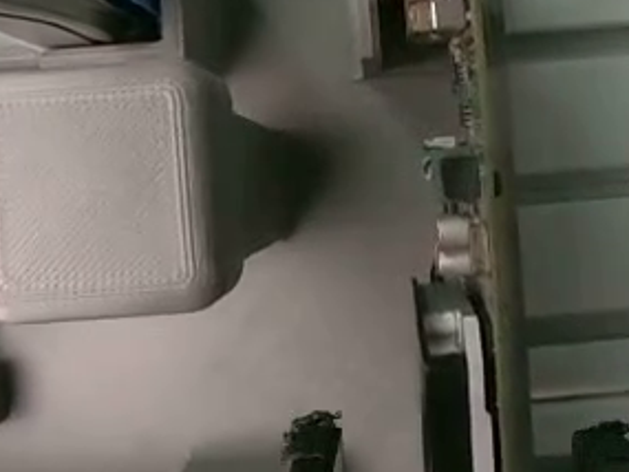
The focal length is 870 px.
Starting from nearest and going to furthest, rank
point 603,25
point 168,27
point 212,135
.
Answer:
1. point 212,135
2. point 168,27
3. point 603,25

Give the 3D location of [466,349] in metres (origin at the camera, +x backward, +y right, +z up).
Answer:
(-0.162, 0.029, -0.021)

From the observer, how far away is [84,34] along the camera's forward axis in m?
0.19

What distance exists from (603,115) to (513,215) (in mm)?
38

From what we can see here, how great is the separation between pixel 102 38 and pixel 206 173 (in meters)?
0.11

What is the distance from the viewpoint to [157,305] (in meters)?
0.10

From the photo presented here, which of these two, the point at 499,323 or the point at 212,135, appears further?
the point at 499,323

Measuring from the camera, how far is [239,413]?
24.4cm

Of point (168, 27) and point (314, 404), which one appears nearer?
point (168, 27)

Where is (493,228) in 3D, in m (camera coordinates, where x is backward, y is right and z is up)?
(-0.160, 0.033, 0.001)

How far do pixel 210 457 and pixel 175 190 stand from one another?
16.1cm

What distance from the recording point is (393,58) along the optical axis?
0.738ft

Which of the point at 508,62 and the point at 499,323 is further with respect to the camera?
the point at 508,62

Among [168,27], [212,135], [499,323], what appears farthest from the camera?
[168,27]

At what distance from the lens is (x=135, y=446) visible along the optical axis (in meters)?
0.25

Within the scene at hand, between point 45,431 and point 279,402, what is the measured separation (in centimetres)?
6.4

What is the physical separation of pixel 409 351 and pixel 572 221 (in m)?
0.06

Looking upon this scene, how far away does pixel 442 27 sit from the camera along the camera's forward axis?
0.15 metres

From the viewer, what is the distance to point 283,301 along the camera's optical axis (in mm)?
241

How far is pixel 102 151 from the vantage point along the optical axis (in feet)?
0.32

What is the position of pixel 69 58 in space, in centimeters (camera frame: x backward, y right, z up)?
(-21.3, -5.8, 4.3)

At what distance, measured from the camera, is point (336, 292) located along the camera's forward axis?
0.24 metres
